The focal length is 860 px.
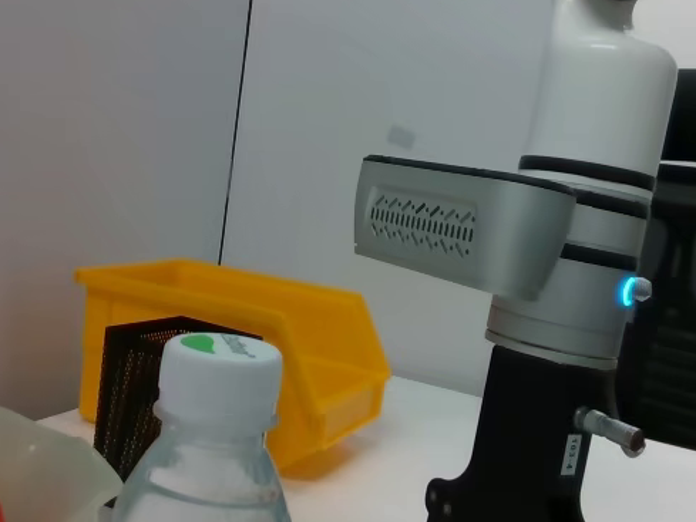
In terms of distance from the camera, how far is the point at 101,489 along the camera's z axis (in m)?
0.442

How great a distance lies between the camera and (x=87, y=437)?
643 millimetres

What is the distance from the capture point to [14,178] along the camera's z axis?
67.1cm

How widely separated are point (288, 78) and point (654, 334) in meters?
1.068

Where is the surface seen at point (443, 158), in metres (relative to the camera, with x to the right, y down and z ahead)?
(0.102, -0.110, 0.930)

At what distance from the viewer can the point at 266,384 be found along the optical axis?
22.5 centimetres

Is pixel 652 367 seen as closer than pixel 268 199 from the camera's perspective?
No

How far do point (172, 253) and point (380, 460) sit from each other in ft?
1.134

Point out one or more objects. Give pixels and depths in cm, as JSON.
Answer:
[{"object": "pen holder", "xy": [141, 370], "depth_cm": 51.2}, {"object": "bin", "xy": [255, 319], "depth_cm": 59.1}, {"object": "bottle cap", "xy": [221, 379], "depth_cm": 21.8}]

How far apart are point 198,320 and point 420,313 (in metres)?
0.412

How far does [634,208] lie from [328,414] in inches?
12.14

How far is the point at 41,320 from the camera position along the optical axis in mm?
724

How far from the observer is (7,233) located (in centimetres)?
67.4

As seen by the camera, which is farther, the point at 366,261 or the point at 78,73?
the point at 366,261

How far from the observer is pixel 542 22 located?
0.883 m

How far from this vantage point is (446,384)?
3.128ft

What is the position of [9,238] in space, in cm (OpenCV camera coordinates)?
(-26.5, -1.8, 67.7)

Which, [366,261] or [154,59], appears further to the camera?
[366,261]
